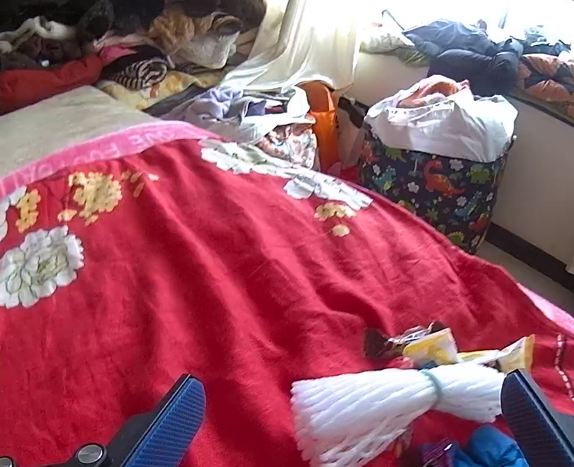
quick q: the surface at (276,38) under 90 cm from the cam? No.
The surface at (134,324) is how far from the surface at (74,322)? About 5.5 cm.
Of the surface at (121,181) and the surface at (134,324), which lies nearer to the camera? The surface at (134,324).
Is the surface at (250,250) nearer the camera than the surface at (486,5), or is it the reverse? The surface at (250,250).
